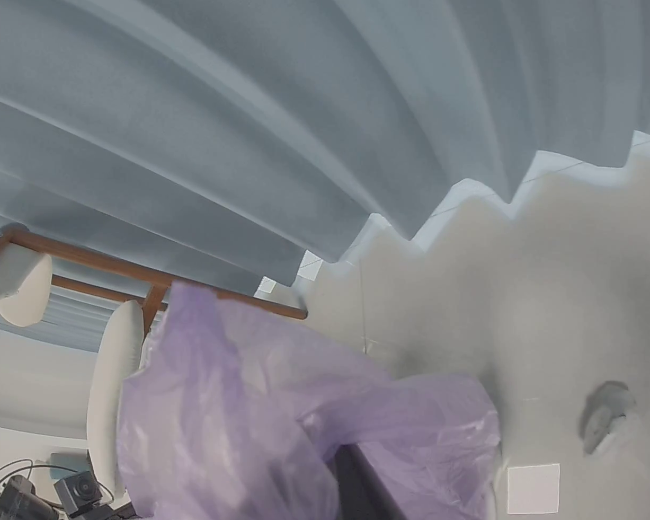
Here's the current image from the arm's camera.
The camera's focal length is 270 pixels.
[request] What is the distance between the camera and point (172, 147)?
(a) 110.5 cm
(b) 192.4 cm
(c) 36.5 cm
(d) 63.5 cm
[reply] c
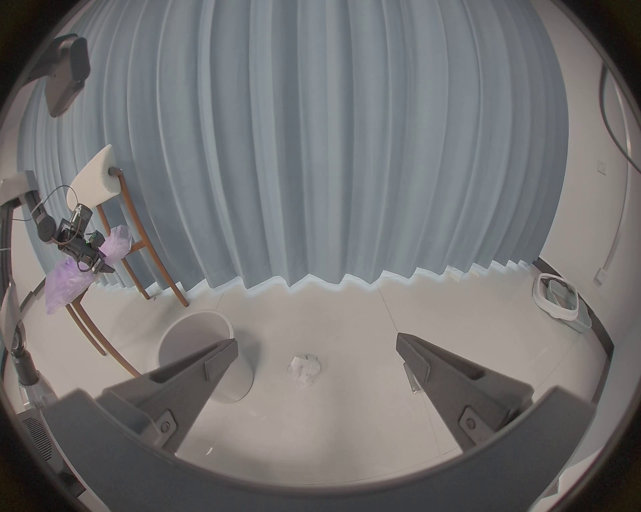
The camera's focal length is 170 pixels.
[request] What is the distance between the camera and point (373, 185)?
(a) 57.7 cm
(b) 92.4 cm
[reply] a
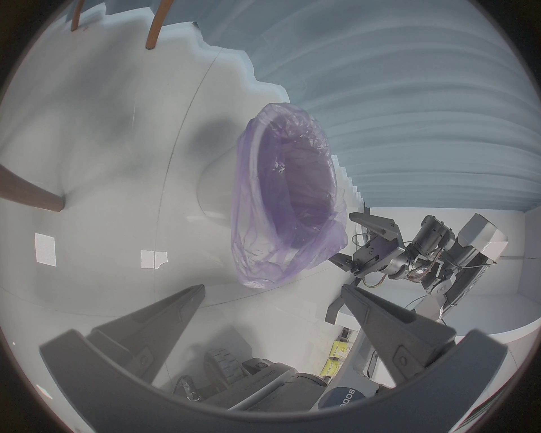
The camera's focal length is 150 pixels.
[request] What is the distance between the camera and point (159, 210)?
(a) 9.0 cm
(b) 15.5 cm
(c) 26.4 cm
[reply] c
